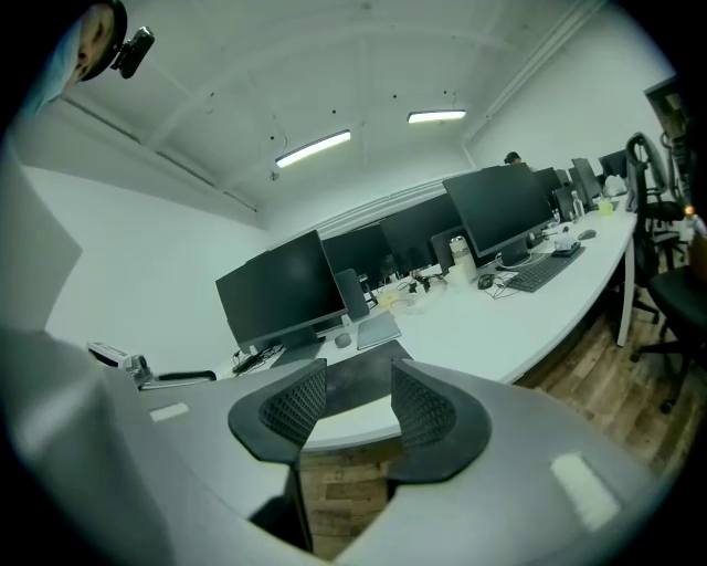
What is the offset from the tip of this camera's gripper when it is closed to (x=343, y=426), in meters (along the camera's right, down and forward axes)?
(-0.015, 0.211, 0.136)

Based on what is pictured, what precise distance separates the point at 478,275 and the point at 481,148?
4.29 meters

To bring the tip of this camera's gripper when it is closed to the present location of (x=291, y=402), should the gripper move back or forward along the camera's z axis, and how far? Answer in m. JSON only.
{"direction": "back", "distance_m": 0.037}

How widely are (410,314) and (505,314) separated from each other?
33.9 centimetres

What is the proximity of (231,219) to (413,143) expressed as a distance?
429.8 centimetres

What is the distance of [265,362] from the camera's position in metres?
0.67

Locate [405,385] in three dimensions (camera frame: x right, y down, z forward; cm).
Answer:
(2.8, 5.8, 8.0)

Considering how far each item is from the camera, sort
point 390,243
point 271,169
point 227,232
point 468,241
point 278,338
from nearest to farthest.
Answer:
point 468,241, point 278,338, point 390,243, point 227,232, point 271,169

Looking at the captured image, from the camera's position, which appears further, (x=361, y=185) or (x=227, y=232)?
(x=361, y=185)

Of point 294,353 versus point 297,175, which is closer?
point 294,353

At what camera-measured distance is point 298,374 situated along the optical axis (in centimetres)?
8.2

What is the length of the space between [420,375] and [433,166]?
14.704ft

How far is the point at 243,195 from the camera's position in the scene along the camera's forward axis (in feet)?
10.17

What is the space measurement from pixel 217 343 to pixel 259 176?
3.17 meters

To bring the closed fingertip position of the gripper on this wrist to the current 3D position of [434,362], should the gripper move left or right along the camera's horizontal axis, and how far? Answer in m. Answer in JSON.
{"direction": "right", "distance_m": 0.180}

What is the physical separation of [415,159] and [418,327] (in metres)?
4.15

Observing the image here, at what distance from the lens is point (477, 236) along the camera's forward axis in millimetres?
517

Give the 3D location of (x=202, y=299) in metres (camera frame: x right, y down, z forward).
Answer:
(-1.909, 0.244, 1.645)

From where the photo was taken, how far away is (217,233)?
2210mm

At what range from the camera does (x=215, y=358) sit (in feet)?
4.92

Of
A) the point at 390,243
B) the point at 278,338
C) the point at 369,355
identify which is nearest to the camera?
the point at 369,355

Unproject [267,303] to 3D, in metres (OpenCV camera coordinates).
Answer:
(-0.343, 0.094, 0.606)

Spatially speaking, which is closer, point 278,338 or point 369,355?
point 369,355

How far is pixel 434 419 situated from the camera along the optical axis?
5.7 cm

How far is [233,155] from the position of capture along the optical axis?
209.2 centimetres

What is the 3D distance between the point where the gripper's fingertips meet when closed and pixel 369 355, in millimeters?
386

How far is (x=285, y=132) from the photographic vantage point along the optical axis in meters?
2.12
